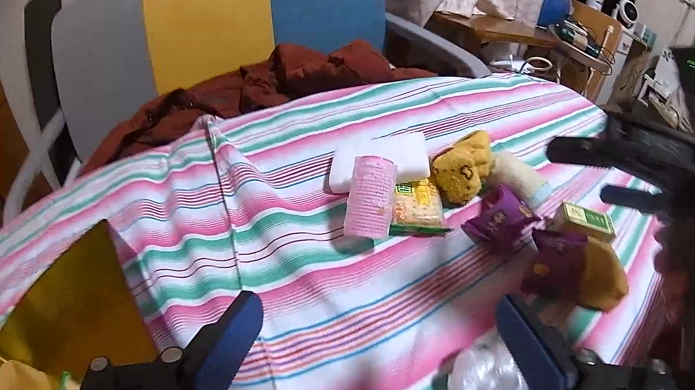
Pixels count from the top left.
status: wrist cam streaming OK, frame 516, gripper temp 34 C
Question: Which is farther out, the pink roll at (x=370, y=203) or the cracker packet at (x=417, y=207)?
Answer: The cracker packet

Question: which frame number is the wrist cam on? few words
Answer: Frame 516

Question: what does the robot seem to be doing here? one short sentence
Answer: It seems to be picking up or sorting small items on a cloth-covered table.

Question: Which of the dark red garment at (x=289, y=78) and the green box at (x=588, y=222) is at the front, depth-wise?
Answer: The green box

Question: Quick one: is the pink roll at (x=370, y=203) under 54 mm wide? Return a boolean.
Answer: True

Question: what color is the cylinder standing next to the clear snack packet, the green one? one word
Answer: Pink

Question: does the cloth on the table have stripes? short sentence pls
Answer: Yes, the cloth is striped.

